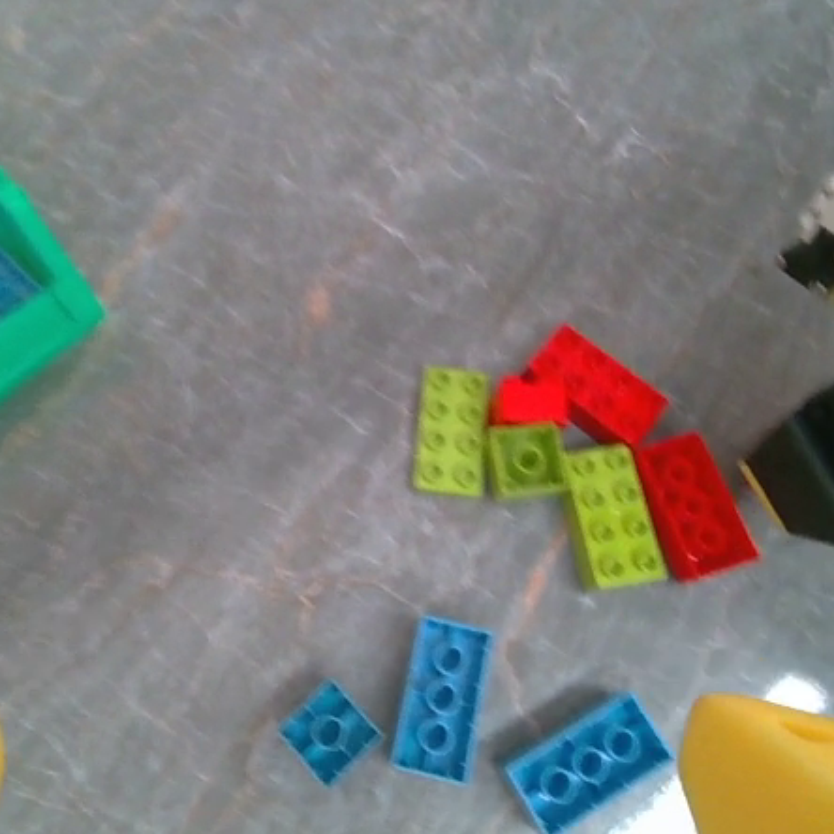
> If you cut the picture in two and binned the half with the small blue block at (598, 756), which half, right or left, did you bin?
Right.
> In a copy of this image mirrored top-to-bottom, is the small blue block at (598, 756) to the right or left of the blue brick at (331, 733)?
Right.
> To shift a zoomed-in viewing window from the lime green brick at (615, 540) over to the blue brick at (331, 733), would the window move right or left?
Left.
